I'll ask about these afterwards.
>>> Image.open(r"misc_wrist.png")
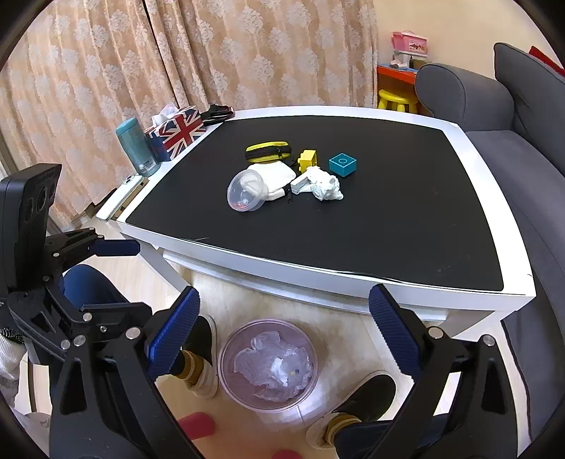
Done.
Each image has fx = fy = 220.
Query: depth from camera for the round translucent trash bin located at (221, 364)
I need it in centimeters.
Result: 38.6
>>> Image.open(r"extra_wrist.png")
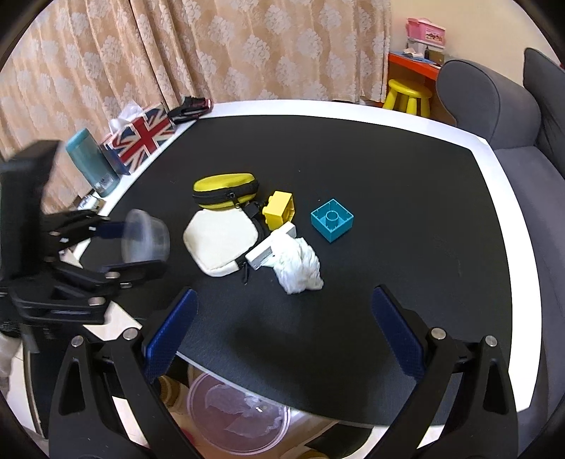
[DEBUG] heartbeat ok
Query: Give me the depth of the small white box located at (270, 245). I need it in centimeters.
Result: 20.6
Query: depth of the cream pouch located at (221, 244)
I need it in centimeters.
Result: 21.7
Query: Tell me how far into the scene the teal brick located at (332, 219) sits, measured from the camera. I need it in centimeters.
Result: 22.3
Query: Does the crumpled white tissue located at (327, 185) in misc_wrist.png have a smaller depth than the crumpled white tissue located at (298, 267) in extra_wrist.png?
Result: No.
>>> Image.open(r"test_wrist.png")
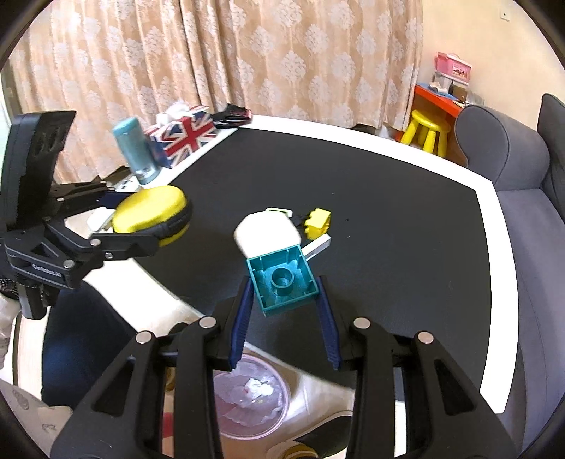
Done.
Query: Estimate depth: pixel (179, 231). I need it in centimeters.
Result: 15.3
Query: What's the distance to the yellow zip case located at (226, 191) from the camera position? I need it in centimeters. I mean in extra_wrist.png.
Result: 21.7
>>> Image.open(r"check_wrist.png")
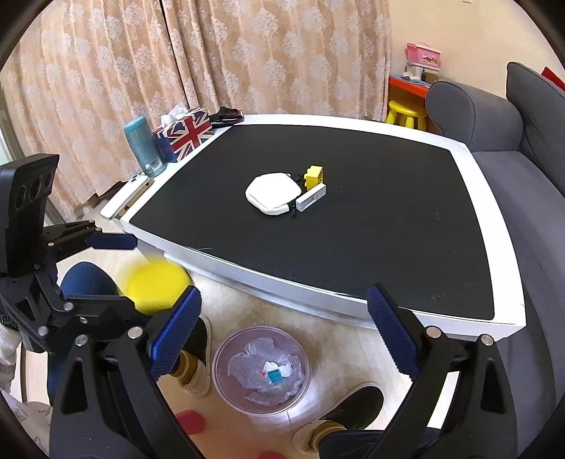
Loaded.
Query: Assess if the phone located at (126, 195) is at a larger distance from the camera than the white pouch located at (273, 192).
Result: Yes.
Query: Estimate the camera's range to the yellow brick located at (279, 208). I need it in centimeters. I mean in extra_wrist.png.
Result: 21.7
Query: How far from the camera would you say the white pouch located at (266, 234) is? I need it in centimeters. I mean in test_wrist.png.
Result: 28.6
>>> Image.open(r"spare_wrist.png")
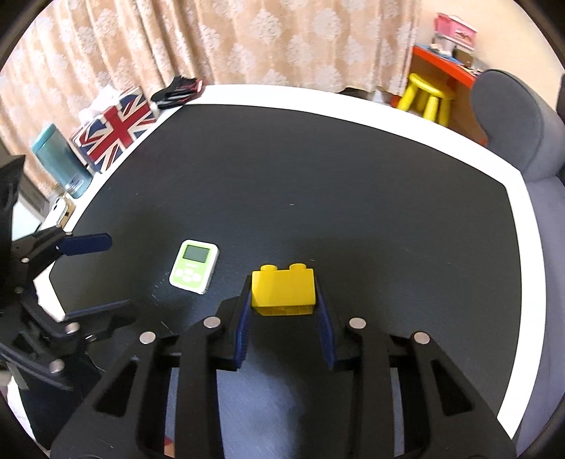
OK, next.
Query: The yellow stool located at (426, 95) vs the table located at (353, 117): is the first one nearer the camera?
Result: No.
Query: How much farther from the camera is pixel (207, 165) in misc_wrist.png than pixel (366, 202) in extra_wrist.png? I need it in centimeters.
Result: 18.9
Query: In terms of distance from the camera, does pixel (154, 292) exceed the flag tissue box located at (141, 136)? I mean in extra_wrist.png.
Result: No.
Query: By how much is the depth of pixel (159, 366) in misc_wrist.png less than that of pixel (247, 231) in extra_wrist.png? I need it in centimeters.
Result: 16.2
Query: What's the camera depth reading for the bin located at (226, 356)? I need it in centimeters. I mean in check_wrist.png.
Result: 43.3
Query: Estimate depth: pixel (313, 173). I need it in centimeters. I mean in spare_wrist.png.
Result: 23.6
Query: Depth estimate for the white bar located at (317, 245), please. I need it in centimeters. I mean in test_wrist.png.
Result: 27.1
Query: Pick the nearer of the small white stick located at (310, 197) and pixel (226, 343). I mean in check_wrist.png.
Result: small white stick located at (310, 197)
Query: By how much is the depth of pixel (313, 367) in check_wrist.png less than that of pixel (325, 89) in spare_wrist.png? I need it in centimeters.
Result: 41.8
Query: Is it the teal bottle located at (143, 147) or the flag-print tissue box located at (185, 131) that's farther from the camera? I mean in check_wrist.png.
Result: flag-print tissue box
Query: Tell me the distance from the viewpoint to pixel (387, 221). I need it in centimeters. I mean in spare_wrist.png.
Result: 19.7
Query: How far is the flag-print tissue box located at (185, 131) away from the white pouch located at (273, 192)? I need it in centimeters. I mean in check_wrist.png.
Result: 36.1
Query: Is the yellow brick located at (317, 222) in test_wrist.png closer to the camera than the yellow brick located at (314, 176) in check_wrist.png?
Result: Yes.
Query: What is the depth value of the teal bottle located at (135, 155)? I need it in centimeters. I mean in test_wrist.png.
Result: 38.0
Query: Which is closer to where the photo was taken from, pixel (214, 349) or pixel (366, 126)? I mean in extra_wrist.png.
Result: pixel (214, 349)
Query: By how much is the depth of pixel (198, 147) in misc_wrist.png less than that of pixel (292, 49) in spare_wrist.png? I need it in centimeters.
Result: 25.8
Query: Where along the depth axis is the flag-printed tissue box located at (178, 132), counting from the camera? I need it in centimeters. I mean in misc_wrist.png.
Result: 49.8
